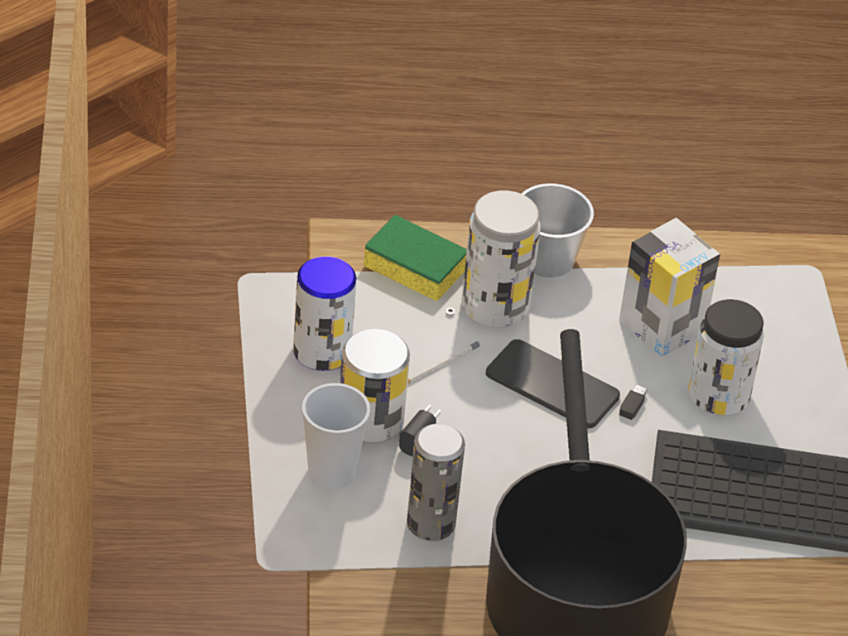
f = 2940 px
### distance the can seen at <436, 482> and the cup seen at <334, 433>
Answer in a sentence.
The Euclidean distance from the can seen at <436, 482> to the cup seen at <334, 433> measures 12 centimeters.

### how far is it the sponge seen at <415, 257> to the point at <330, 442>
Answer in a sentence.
From the sponge seen at <415, 257> to the point at <330, 442> it is 36 centimeters.

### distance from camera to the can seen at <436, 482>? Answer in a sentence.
In this image, the depth of the can seen at <436, 482> is roughly 306 centimeters.

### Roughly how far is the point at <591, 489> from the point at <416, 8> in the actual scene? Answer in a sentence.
The real-world distance between the point at <591, 489> and the point at <416, 8> is approximately 178 centimeters.

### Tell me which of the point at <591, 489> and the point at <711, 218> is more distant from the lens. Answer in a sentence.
Of the point at <591, 489> and the point at <711, 218>, the camera is farther from the point at <711, 218>.

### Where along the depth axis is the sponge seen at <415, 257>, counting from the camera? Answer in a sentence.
The scene depth at the sponge seen at <415, 257> is 339 centimeters.

